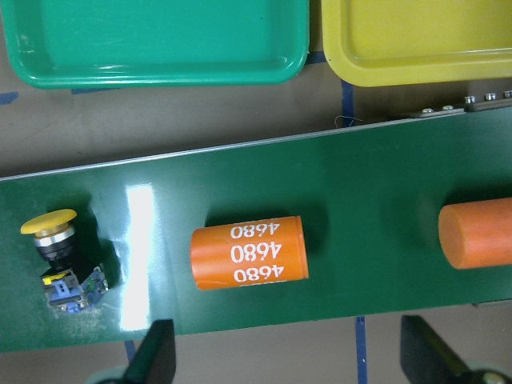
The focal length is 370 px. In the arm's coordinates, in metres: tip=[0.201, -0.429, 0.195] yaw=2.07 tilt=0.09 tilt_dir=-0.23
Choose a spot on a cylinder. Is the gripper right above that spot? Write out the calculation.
Cylinder: at (262, 251)
Going straight down, the gripper lands at: (283, 257)
Gap right in the image ≈ -0.015 m
Gap up in the image ≈ 0.005 m
Image right, in the arm's axes = (cos(yaw), sin(yaw)) = (cos(2.07), sin(2.07)) = (-0.479, 0.878)
Image up, in the arm's axes = (-sin(yaw), cos(yaw)) = (-0.878, -0.479)
Move = gap right · image right + gap up · image up = -0.015 · (-0.479, 0.878) + 0.005 · (-0.878, -0.479) = (0.003, -0.016) m
Target = tip + move = (0.201, -0.429) + (0.003, -0.016) = (0.204, -0.445) m
Distance to move = √(0.003² + (-0.016)²) = 0.016 m
Lined up (within 0.02 m)? 0.016 < 0.02, so yes
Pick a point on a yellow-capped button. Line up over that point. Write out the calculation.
Yellow-capped button: at (46, 224)
Going straight down, the gripper lands at: (283, 257)
Gap right in the image ≈ -0.170 m
Gap up in the image ≈ 0.022 m
Image right, in the arm's axes = (cos(yaw), sin(yaw)) = (cos(2.07), sin(2.07)) = (-0.479, 0.878)
Image up, in the arm's axes = (-sin(yaw), cos(yaw)) = (-0.878, -0.479)
Move = gap right · image right + gap up · image up = -0.170 · (-0.479, 0.878) + 0.022 · (-0.878, -0.479) = (0.062, -0.160) m
Target = tip + move = (0.201, -0.429) + (0.062, -0.160) = (0.263, -0.589) m
Distance to move = √(0.062² + (-0.160)²) = 0.172 m
Lined up already (within 0.02 m)? 0.172 ≥ 0.02, so no
